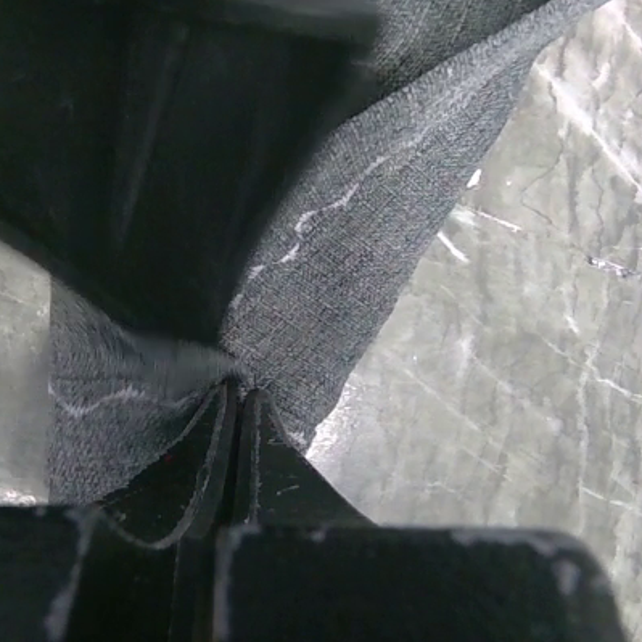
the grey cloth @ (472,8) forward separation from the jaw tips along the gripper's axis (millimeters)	84
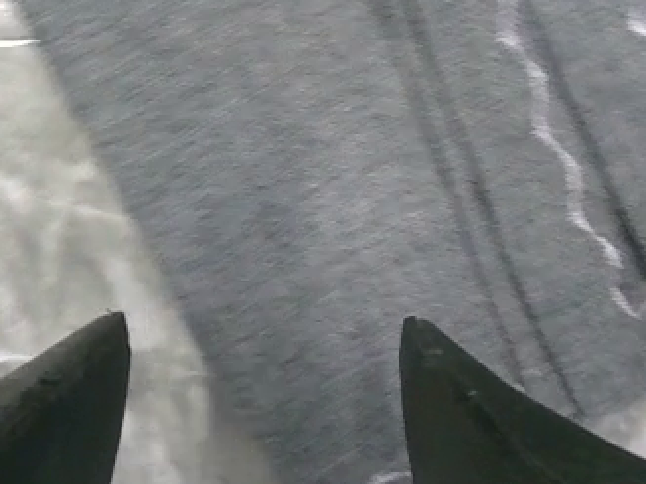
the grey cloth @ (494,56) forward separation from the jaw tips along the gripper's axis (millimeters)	70
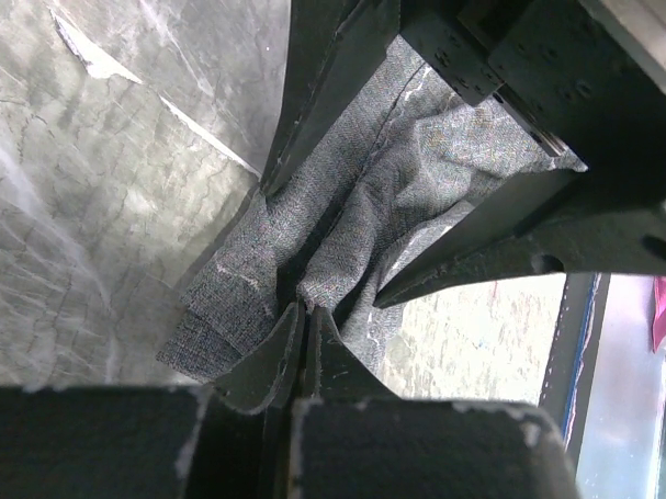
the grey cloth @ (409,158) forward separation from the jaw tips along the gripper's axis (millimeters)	95
